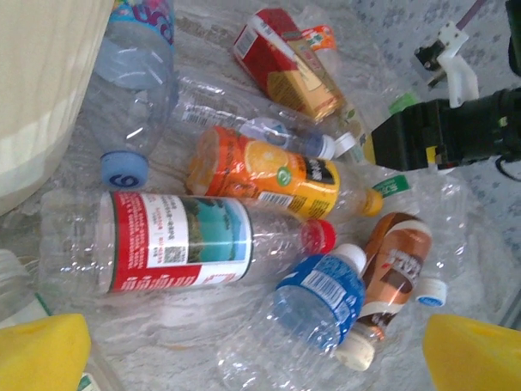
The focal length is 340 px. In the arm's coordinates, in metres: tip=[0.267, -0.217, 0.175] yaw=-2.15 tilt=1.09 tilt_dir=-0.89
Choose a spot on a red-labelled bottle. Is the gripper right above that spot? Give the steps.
Red-labelled bottle: at (178, 241)
Where the gripper would land: (128, 378)
Offset right in the picture ≈ 0.003 m
Offset up in the picture ≈ 0.069 m
Picture right, in the arm's axes = (cos(yaw), sin(yaw)) = (cos(-2.15), sin(-2.15)) = (-0.547, -0.837)
Picture up, in the arm's axes = (-sin(yaw), cos(yaw)) = (0.837, -0.547)
Move = offset right × picture right + offset up × picture up = 0.003 × (-0.547, -0.837) + 0.069 × (0.837, -0.547) = (0.056, -0.040) m
Target = tip + move = (0.267, -0.217) + (0.056, -0.040) = (0.323, -0.257) m
Length of the move = √(0.056² + (-0.040)²) = 0.069 m
Lined up (within 0.02 m)? 0.069 ≥ 0.02, so no
